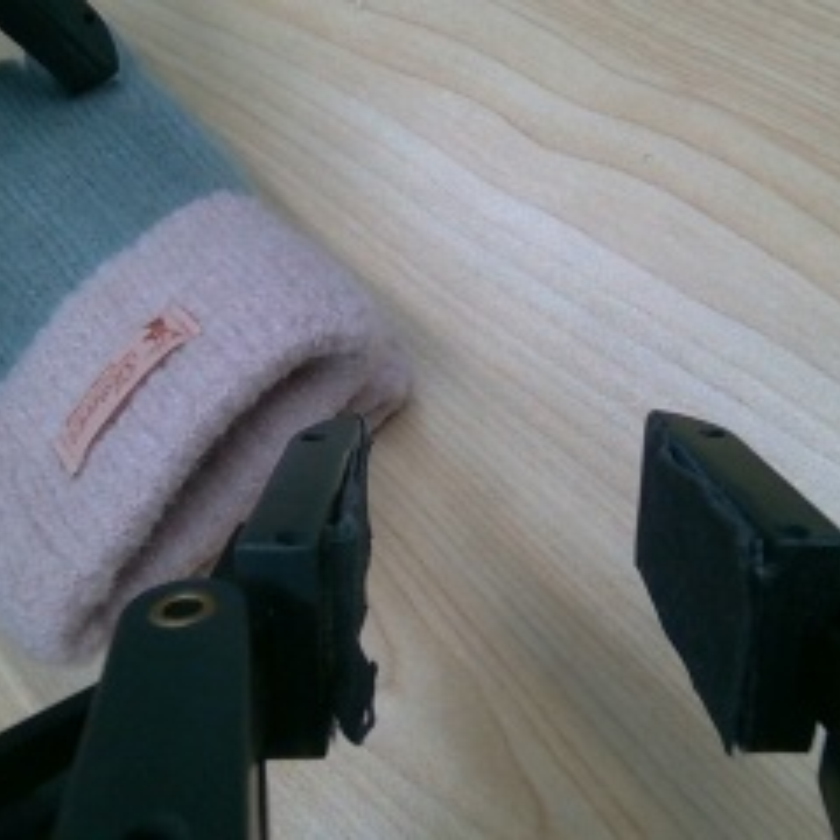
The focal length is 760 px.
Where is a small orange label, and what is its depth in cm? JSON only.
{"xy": [169, 327], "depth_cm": 12.9}
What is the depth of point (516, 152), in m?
0.178
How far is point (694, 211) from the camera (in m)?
0.166
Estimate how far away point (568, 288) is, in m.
0.163
